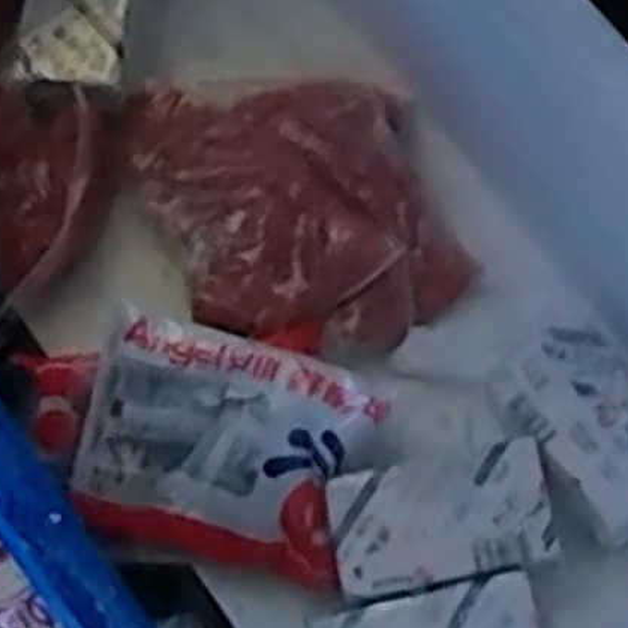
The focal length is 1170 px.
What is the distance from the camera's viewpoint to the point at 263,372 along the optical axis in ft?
2.228

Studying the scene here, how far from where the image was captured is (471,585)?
636 mm

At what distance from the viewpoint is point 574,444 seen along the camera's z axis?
0.647m

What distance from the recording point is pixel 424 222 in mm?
729

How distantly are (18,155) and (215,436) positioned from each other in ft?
0.772

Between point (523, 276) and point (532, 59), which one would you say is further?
point (523, 276)

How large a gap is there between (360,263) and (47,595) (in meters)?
0.277

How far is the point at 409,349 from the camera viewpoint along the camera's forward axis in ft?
2.373

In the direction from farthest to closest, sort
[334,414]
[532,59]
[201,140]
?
[201,140]
[334,414]
[532,59]

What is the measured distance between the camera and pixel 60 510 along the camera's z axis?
1.987 ft

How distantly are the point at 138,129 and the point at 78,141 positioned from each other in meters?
0.042

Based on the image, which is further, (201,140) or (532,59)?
(201,140)

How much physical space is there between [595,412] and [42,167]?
1.184 feet

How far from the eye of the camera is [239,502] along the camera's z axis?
690mm

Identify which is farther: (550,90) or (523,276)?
(523,276)

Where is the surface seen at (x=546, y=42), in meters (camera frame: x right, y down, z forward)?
(0.103, -0.120, 0.506)

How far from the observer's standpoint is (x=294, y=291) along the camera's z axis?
2.298ft

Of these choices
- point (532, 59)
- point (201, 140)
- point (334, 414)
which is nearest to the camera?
point (532, 59)

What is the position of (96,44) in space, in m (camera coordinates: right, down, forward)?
(-0.133, -0.166, 0.733)

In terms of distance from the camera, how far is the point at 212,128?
2.411ft

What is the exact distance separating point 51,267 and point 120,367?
8.1 cm

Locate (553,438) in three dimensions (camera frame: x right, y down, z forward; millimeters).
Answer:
(133, 69, 650)

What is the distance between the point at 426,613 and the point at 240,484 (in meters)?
0.128
